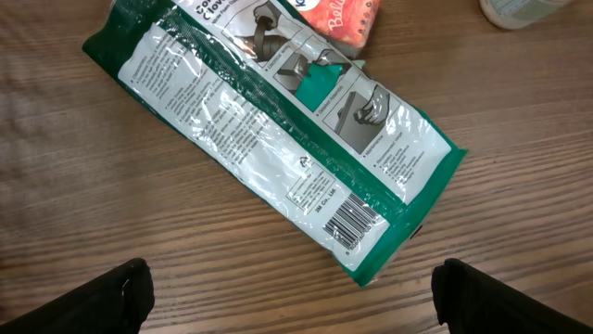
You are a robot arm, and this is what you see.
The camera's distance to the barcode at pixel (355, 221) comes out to 23.1 cm.
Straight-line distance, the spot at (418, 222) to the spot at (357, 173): 6.4 cm.
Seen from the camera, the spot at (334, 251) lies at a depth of 23.3 cm.
